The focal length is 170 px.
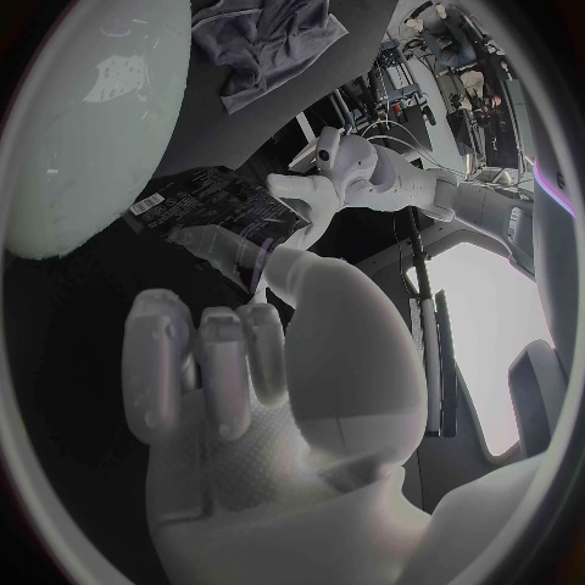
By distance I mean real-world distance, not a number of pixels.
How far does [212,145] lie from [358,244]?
277.6cm

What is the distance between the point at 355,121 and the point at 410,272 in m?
1.731

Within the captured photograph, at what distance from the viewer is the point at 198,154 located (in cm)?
32.5

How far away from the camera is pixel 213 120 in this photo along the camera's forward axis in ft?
0.881

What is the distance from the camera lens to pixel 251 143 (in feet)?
1.509

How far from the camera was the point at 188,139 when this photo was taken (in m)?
0.260

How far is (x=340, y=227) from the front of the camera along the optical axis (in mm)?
2650

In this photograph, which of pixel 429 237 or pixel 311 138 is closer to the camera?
pixel 311 138

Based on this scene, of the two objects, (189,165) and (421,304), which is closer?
(189,165)

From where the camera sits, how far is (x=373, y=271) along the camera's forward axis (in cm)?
239.5

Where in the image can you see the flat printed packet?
[213, 200]

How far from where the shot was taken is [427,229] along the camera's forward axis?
7.344ft

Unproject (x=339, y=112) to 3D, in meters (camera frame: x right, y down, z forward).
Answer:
(0.483, -1.337, 1.134)

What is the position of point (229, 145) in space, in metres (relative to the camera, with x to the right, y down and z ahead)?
(-0.171, -0.346, 0.394)

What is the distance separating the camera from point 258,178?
4.866 ft

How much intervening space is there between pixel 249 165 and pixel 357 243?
208.0cm

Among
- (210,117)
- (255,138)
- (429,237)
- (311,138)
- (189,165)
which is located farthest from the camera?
(429,237)

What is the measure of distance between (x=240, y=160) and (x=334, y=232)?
2.458m
